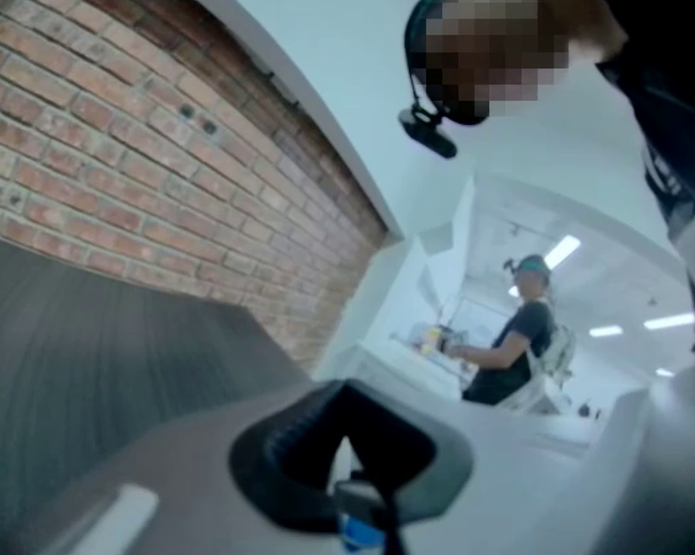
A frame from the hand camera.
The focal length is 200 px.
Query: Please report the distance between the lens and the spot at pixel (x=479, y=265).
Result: 461.7 cm
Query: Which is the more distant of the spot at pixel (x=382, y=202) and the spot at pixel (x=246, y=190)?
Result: The spot at pixel (x=382, y=202)
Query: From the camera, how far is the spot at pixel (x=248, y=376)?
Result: 34.7 cm
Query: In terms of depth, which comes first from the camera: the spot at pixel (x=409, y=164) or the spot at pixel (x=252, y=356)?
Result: The spot at pixel (x=252, y=356)
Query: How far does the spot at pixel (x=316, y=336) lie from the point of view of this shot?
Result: 106.9 cm
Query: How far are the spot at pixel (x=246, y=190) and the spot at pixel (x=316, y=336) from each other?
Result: 80.7 cm
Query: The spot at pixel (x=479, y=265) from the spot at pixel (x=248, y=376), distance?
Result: 555.5 cm
